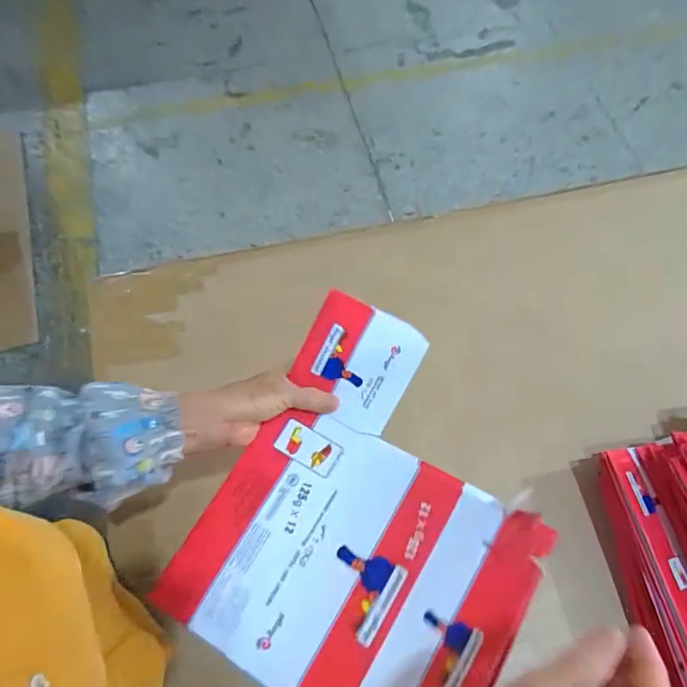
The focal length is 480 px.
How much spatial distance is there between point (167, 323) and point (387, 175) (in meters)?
1.321

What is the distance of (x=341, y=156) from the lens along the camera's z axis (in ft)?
5.757

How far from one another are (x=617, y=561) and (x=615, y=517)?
5.4cm

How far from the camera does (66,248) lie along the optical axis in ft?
5.425

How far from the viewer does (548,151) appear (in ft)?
5.892

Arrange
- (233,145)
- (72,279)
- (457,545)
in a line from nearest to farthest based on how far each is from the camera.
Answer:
(457,545)
(72,279)
(233,145)

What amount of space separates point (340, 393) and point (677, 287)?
66.5 centimetres

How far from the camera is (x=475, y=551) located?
1.236 feet

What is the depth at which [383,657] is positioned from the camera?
14.85 inches

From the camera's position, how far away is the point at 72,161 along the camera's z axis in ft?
5.872

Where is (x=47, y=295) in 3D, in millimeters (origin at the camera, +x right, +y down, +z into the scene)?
(-874, -130, 1567)

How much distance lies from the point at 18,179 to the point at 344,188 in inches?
39.41

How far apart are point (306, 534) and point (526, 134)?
1.774 metres

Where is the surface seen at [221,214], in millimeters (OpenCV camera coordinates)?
(-392, -411, 1708)

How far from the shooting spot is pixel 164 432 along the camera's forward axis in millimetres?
435

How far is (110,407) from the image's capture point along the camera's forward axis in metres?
0.416

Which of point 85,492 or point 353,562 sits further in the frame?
point 85,492

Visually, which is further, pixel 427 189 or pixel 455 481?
pixel 427 189

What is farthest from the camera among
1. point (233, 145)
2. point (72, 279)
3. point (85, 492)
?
point (233, 145)

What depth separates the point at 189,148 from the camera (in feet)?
5.836

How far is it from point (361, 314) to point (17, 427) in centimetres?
29.7

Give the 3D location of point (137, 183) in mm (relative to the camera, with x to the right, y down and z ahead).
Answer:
(-696, -535, 1828)

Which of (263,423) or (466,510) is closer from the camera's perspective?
(466,510)
